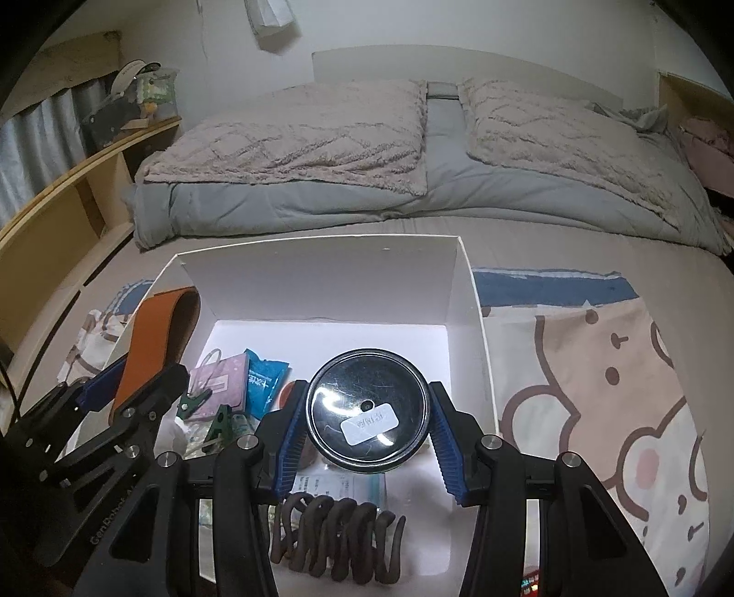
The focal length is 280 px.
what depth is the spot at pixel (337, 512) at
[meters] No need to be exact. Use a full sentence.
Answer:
Seen from the camera, the spot at pixel (337, 512) lies at a depth of 0.14 m.
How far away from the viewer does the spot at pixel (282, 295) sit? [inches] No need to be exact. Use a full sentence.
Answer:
In camera coordinates, the spot at pixel (282, 295) has a depth of 12 in.
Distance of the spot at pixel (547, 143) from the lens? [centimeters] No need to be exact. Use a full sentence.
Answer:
From the viewpoint of this photo, the spot at pixel (547, 143) is 45 cm away.
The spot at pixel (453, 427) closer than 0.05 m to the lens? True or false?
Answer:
false
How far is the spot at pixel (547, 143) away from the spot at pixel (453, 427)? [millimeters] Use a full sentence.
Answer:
The straight-line distance between the spot at pixel (547, 143) and the spot at pixel (453, 427) is 665 mm.
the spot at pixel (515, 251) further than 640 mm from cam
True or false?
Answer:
false
